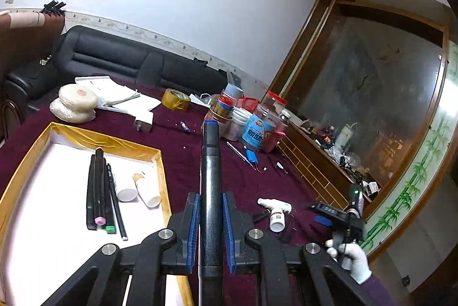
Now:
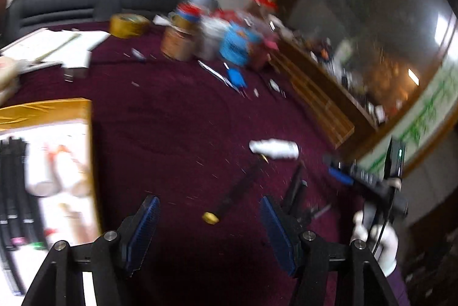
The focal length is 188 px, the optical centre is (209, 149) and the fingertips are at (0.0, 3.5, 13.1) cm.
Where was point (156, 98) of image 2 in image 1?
[197, 159]
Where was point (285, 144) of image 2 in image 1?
[282, 203]
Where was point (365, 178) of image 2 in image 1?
[328, 210]
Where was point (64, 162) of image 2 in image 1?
[143, 184]
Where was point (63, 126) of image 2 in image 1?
[139, 162]
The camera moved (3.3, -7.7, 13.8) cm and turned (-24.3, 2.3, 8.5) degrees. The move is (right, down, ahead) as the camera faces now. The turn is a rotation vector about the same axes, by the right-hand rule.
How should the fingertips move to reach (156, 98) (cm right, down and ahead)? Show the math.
Match in image 1: (197, 159)
Lens distortion: too large to triangulate
Depth ≈ 30.9 cm
Right of the camera ≈ -9.3 cm
Down from the camera ≈ -8.9 cm
From the fingertips = (right, down, depth) - fingertips = (-9.3, -8.9, 30.9) - (0.0, 3.5, 13.1) = (-9.3, -12.4, 17.8) cm
If I closed now, would that point be between the fingertips? no
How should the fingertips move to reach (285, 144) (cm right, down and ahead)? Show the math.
Match in image 1: (282, 203)
Lens distortion: too large to triangulate
Depth ≈ 32.0 cm
Right of the camera ≈ 13.6 cm
Down from the camera ≈ -0.9 cm
From the fingertips = (right, down, depth) - fingertips = (13.6, -0.9, 32.0) - (0.0, 3.5, 13.1) = (13.6, -4.4, 18.9) cm
If I closed now, would that point be between the fingertips? no
